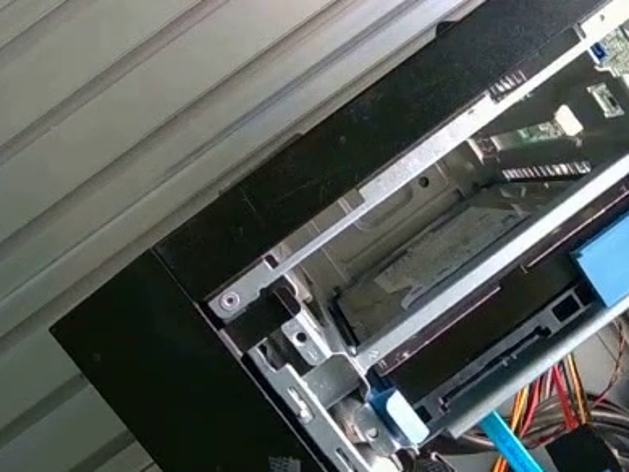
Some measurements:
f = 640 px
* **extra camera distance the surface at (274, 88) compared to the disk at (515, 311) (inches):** 5.7
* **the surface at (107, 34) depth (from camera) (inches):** 13.1
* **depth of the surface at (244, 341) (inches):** 6.8
